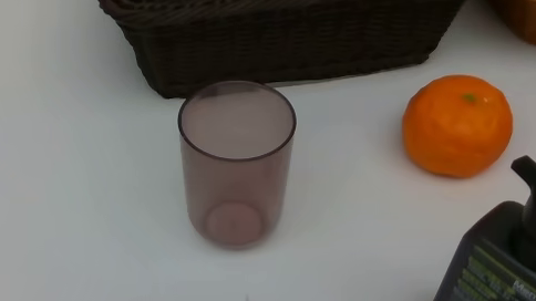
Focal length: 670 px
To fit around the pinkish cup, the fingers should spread 64 mm.
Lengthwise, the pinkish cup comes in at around 112 mm.
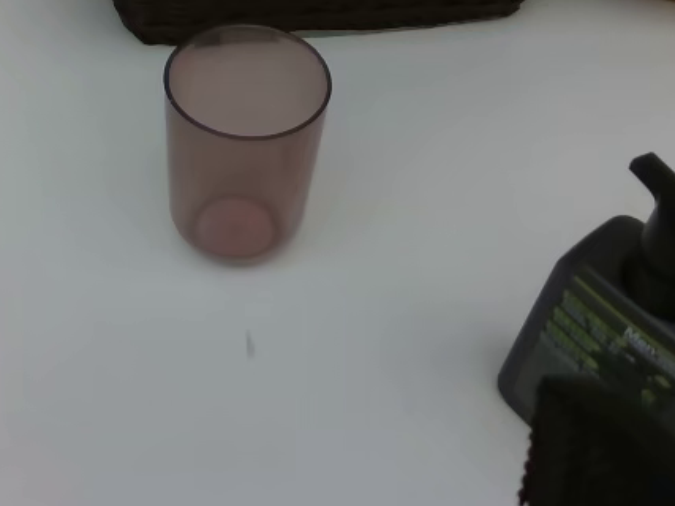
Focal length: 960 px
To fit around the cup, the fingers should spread 66 mm.
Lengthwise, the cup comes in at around 110 mm.
